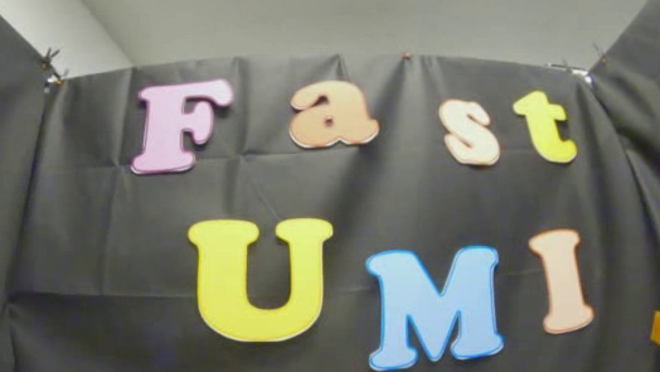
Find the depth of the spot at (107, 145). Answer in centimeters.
Approx. 107.8 centimeters.
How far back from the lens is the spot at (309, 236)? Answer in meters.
Approx. 0.959 meters.
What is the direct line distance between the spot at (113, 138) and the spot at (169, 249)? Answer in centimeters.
Approx. 46.7 centimeters.
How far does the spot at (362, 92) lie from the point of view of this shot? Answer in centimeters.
Approx. 119.3 centimeters.
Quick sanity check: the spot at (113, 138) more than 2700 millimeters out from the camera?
Nope.
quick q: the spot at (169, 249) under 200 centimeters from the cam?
Yep.
